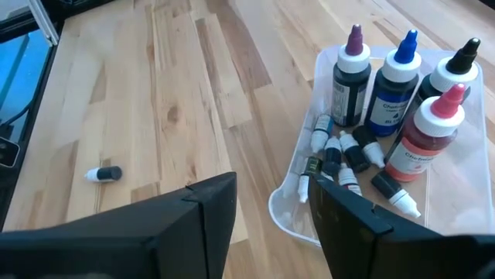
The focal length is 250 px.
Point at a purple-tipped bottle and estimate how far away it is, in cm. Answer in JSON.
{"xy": [353, 67], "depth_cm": 22.1}
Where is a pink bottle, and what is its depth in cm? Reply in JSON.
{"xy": [428, 132], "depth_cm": 17.8}
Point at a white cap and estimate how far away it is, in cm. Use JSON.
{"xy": [399, 73], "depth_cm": 20.4}
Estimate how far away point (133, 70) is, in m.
0.442
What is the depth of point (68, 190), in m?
0.334
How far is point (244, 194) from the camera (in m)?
0.278
